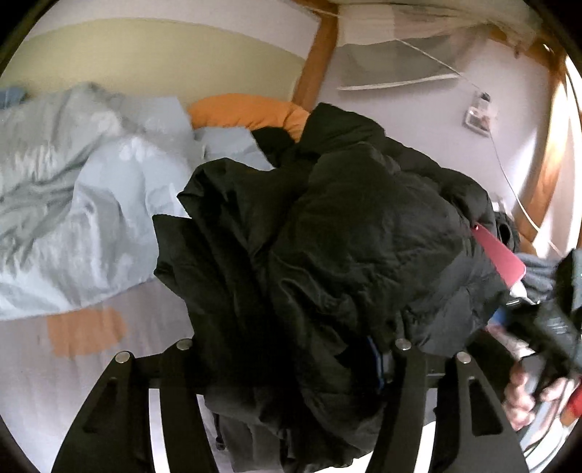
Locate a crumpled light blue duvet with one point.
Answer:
[91,204]

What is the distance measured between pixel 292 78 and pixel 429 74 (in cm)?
60.0

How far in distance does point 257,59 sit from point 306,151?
59.7 cm

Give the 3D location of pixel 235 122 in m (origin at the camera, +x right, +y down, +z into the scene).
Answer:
(-0.162, -0.362, 0.587)

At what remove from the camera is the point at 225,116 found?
0.581 m

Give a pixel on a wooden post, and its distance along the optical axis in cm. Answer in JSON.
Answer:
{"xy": [317, 58], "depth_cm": 73.8}

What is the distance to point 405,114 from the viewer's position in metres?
0.573

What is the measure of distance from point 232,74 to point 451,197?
0.819 meters

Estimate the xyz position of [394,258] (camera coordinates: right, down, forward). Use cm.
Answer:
(4.7, 0.7, 9.1)

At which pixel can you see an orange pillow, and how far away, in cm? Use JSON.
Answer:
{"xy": [247, 109], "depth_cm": 61.5}

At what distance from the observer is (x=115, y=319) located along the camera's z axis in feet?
0.693

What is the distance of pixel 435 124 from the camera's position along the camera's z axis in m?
0.506

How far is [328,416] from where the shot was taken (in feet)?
0.215

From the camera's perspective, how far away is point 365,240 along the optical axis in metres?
0.089

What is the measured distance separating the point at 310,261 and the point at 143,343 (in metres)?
0.245

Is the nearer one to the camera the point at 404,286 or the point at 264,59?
the point at 404,286

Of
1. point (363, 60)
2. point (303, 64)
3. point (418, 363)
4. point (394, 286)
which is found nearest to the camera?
point (418, 363)

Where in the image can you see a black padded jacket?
[346,237]

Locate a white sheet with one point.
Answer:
(73, 382)

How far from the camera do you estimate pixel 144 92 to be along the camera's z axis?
1.615 ft

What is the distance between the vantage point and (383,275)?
9.1 centimetres

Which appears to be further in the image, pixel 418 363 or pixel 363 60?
pixel 363 60
